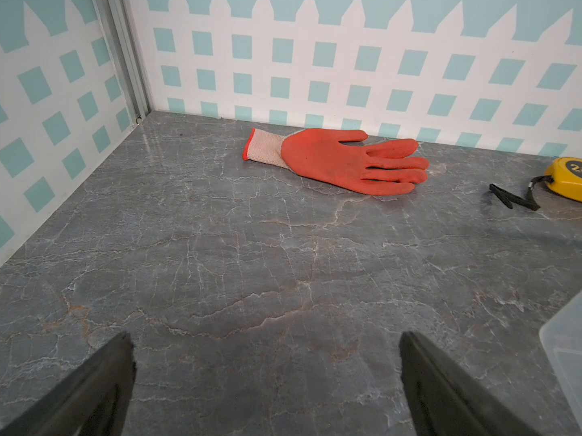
Q: Which direction, left or right, would the orange glove need to go to end up on the other side of the yellow tape measure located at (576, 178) as seen by the camera?
[a] left
[b] right
A: b
Q: If you number the objects in this photo along a horizontal line so that the orange glove gets a smaller number than the yellow tape measure, do you start counting from the left or right?
[a] left
[b] right
A: a
